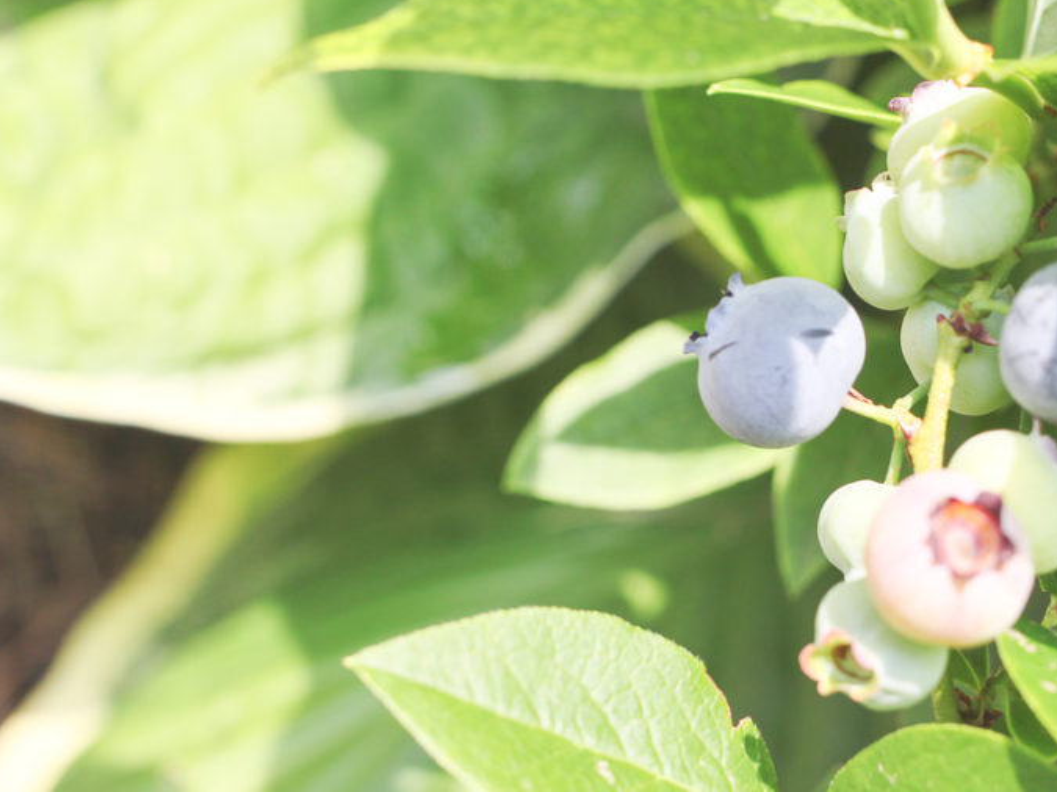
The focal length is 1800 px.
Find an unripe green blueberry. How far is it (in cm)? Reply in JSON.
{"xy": [948, 562], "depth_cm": 12.2}
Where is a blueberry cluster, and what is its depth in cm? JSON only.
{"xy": [1004, 357], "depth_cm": 13.1}
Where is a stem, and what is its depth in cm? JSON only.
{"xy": [937, 403], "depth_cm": 13.5}
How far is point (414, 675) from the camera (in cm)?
14.2
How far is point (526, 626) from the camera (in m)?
0.15
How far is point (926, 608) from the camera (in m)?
0.12
